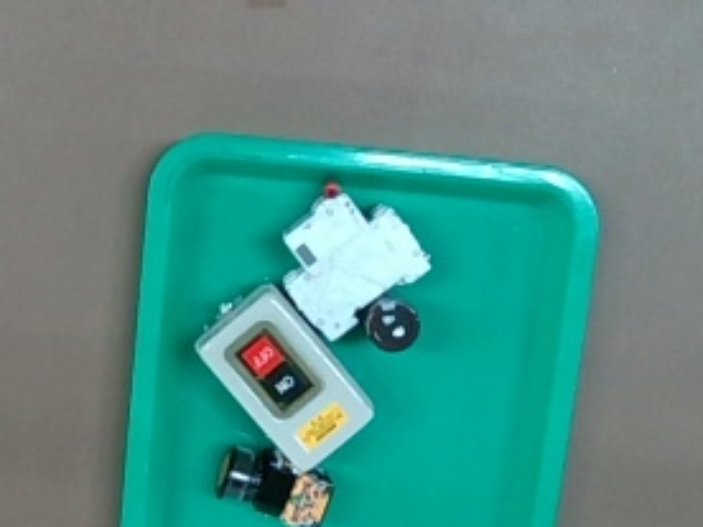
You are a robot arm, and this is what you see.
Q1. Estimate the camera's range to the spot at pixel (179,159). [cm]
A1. approximately 56.3cm

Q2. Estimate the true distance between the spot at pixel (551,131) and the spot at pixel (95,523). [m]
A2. approximately 0.371m

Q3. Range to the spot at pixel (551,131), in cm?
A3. approximately 61.5cm

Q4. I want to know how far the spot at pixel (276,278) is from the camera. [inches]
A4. approximately 23.5in

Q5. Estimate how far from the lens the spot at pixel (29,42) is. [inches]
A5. approximately 22.2in

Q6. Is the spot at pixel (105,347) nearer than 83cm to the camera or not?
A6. yes

